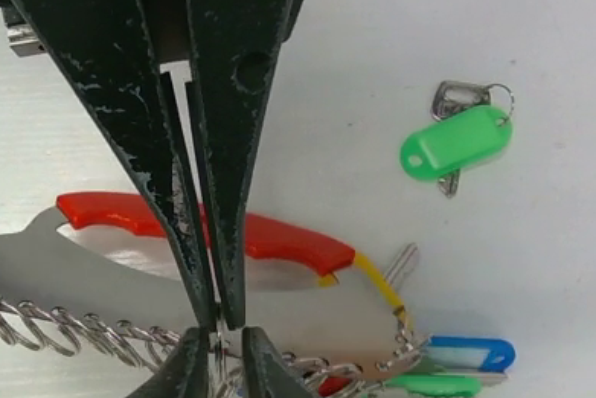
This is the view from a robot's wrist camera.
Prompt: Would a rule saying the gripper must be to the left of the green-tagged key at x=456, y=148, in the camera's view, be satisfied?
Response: Yes

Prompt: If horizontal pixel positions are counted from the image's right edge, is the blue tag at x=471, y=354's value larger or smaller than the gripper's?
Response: Smaller

